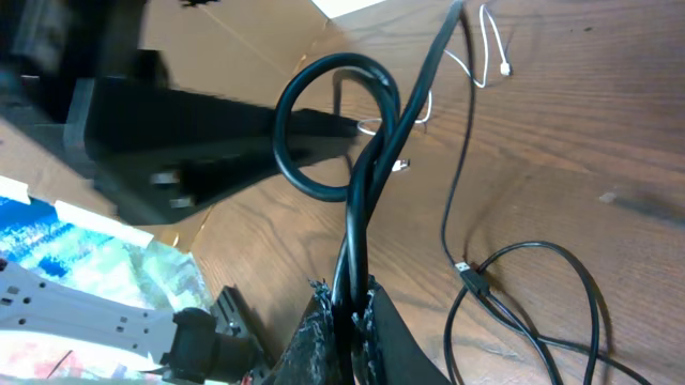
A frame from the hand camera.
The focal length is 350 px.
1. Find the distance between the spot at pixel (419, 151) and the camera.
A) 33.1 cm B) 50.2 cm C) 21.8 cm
B
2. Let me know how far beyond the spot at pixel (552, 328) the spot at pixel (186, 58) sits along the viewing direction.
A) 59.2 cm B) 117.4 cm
A
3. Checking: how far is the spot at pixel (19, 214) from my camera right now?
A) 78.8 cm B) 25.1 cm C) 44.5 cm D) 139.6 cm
A
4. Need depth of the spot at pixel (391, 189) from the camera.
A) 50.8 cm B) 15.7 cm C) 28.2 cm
A
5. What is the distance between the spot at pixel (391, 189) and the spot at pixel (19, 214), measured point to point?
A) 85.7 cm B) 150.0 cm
A
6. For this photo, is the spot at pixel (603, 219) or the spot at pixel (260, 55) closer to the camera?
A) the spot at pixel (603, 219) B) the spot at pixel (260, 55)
A
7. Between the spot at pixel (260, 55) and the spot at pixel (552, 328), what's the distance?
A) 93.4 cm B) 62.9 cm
A
